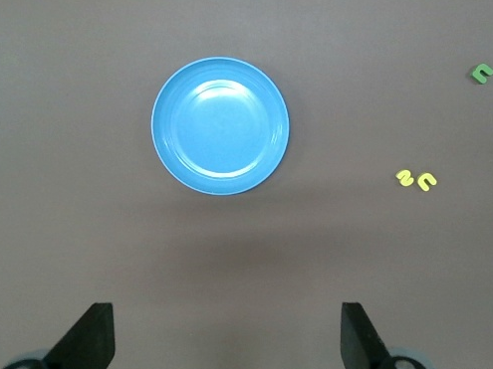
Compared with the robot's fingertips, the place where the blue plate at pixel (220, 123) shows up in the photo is higher.
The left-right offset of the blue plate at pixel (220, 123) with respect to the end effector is 3.8 centimeters left.
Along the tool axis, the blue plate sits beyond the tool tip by 41.4 centimeters.
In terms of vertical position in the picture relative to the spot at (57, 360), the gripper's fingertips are further up.
